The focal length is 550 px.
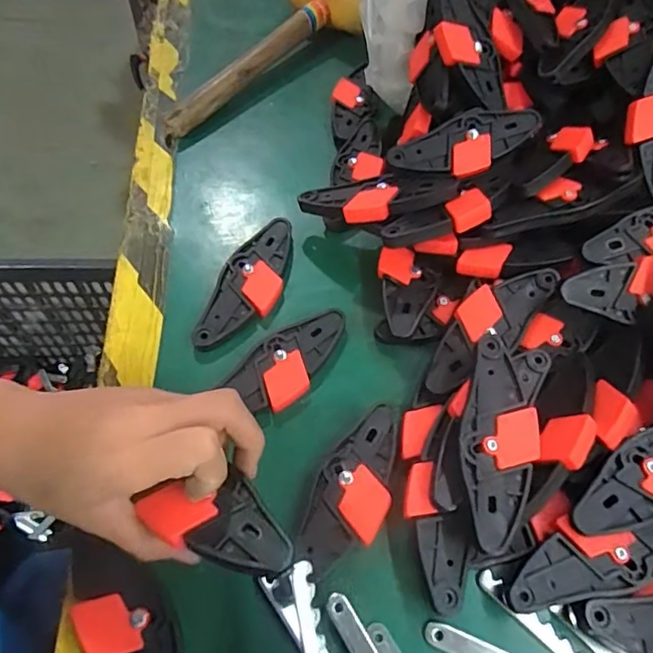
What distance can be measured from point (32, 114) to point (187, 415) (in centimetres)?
173.9

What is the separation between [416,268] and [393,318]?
0.158ft

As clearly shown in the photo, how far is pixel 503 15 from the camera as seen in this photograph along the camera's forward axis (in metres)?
0.44

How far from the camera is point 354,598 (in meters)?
0.34

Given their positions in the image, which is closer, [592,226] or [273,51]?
[592,226]

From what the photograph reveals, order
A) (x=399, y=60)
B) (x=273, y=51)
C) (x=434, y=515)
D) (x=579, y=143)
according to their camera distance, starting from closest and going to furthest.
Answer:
(x=434, y=515) → (x=579, y=143) → (x=399, y=60) → (x=273, y=51)

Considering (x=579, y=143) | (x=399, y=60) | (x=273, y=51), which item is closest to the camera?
(x=579, y=143)

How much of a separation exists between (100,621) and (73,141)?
5.297 feet

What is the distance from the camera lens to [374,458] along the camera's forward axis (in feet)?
1.19

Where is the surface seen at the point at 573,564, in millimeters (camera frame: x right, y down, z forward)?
(144, 137, 330)

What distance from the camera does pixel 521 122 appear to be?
0.42 metres

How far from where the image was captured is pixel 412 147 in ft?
1.37

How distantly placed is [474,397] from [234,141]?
0.33m

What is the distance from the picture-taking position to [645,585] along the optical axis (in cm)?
32.4

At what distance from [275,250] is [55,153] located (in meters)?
1.40

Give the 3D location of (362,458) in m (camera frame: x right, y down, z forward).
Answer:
(0.024, 0.085, 0.362)

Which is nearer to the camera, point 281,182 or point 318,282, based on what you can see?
point 318,282

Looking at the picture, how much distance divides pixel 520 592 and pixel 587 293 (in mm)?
190

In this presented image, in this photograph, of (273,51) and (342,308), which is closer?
(342,308)

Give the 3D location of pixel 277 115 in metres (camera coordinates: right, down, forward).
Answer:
(-0.050, -0.215, 0.538)

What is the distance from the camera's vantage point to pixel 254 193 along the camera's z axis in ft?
1.58

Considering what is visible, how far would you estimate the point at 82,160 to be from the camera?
150.2cm

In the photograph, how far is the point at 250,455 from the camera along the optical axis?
0.31 metres
